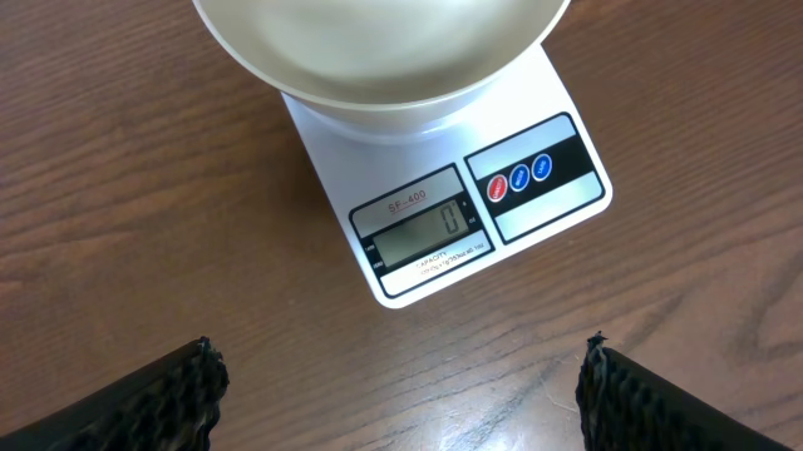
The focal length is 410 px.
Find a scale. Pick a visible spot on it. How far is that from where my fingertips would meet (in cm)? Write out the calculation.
Where the fingertips would meet: at (401, 370), depth ≈ 9.5 cm
Scale: at (449, 194), depth ≈ 23.2 cm
Ahead = object depth - fingertip depth = 23.2 - 9.5 = 13.7 cm
Right of the fingertips ≈ 2.6 cm
Down from the fingertips ≈ -5.2 cm
Straight-line distance = sqrt(ahead^2 + right^2 + down^2) = sqrt(13.7^2 + 2.6^2 + (-5.2)^2) = 14.9 cm
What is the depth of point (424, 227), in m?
0.23
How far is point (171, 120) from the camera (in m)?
0.26
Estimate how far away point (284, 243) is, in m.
0.25
